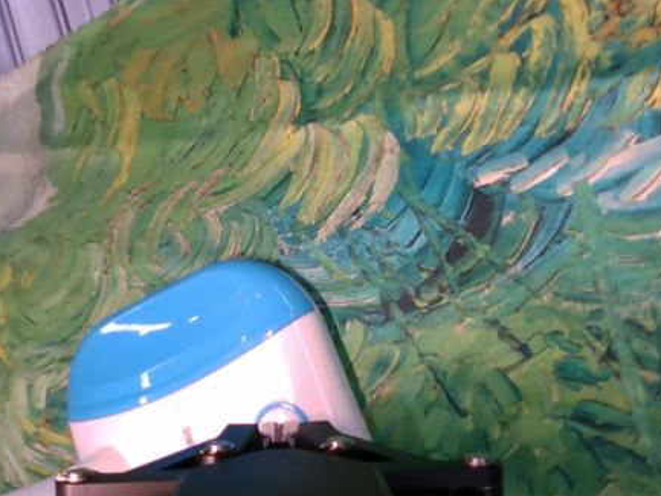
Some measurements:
depth to the spot at (609, 52) - 0.280m
the spot at (37, 257) to the spot at (133, 394) dist - 0.123m
the spot at (512, 205) range from camera - 0.293m
nearer item, the spot at (275, 248) vs the spot at (37, 257) - the spot at (275, 248)
the spot at (574, 3)–the spot at (586, 251) distance - 0.099m
proximity winner the spot at (133, 394) vs the spot at (586, 251) - the spot at (586, 251)
